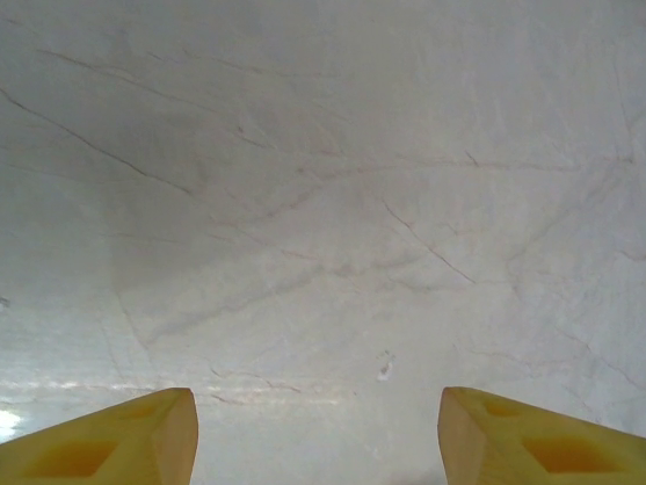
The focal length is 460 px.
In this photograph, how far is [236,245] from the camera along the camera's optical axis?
0.503 feet

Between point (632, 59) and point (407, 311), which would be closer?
point (407, 311)

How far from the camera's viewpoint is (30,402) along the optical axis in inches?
5.34

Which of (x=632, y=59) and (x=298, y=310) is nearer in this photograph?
(x=298, y=310)

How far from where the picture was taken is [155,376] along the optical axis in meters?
0.150

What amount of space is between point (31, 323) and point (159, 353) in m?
0.039

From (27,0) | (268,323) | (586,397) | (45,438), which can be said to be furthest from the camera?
(586,397)

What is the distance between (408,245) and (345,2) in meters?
0.091

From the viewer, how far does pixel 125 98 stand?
0.434 ft

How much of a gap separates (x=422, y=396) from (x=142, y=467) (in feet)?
0.498

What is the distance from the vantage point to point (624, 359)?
24.9cm

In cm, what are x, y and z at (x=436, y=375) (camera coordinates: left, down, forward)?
(-4.9, 5.7, 19.8)

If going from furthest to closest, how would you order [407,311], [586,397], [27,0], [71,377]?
1. [586,397]
2. [407,311]
3. [71,377]
4. [27,0]

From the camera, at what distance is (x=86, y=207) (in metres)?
0.133

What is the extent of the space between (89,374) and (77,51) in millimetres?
97

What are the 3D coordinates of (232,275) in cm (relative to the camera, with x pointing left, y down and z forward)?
(3.1, 1.1, 15.4)

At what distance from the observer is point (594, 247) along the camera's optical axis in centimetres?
22.4

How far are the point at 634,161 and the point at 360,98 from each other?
15.5 centimetres

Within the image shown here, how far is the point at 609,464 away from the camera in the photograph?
0.210 feet

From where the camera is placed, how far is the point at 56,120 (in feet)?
0.414

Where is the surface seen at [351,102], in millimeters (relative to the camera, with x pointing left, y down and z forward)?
(-10, -49, 161)

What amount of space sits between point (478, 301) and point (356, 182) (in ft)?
0.264

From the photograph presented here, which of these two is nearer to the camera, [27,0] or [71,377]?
[27,0]
